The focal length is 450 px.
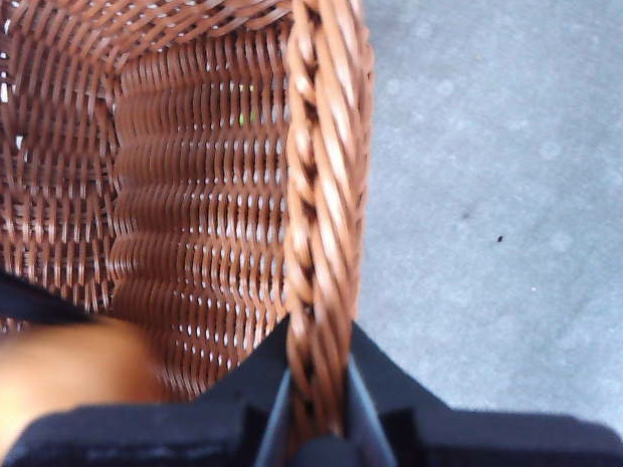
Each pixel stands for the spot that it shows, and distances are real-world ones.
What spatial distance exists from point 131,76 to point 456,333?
24.7 centimetres

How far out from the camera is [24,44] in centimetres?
23.6

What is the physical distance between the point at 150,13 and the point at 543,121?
8.65 inches

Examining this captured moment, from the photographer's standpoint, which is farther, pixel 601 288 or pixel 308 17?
pixel 601 288

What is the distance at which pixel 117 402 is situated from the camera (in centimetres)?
18.8

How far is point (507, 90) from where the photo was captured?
27.1 centimetres

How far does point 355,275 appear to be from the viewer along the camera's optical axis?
0.315 ft

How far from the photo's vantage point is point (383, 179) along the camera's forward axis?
301 millimetres

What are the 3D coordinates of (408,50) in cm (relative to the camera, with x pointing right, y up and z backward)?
(6.3, 11.9, -29.3)

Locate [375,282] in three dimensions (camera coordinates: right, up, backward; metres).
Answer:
(0.043, -0.033, -0.305)

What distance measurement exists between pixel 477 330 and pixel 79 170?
0.255 metres

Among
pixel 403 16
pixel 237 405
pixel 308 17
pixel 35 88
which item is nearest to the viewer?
pixel 237 405

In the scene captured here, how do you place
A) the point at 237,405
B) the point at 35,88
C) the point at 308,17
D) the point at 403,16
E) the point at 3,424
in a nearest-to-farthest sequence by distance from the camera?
the point at 237,405
the point at 308,17
the point at 3,424
the point at 35,88
the point at 403,16

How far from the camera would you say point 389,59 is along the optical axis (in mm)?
298

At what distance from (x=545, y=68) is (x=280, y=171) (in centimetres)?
17.7

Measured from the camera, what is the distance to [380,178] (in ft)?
0.990

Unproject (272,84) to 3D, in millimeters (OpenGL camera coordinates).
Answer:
(-17, 67, -205)

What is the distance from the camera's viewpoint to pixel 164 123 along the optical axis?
0.808ft

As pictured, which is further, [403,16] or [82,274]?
[403,16]

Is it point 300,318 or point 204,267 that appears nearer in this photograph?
point 300,318

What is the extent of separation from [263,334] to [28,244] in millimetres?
141

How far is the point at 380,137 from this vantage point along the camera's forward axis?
301 millimetres

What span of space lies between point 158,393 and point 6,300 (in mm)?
77
